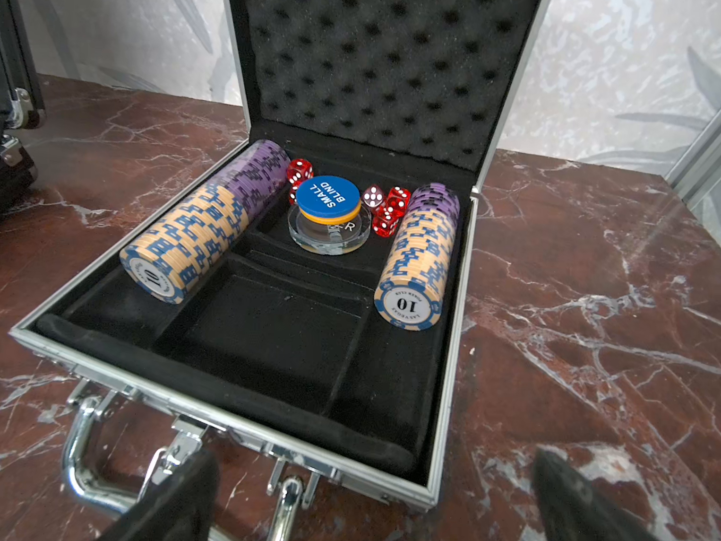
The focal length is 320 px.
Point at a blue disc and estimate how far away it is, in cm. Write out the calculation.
Pixel: (326, 195)
Edges: (296, 198), (360, 198)
Size in the image = 360 - 296 = 64 px
Actual size ≈ 4.9 cm
Distance from the camera = focal length * actual size / size in the image = 320 * 4.9 / 64 = 24.5 cm
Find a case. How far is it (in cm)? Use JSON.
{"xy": [380, 84], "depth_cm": 23.9}
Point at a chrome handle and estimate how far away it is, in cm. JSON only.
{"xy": [93, 490], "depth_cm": 13.3}
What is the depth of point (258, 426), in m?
0.132
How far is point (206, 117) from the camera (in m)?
0.372
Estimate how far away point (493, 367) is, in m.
0.198
